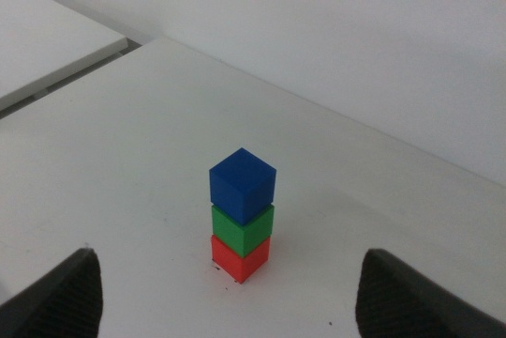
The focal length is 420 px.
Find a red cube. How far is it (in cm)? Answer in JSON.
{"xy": [240, 267], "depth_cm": 48.7}
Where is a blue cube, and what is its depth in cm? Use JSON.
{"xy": [242, 176], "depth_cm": 42.3}
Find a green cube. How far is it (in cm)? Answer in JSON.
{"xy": [242, 238], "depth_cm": 44.9}
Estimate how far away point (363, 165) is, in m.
0.638
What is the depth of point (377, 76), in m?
0.641
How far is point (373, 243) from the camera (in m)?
0.546
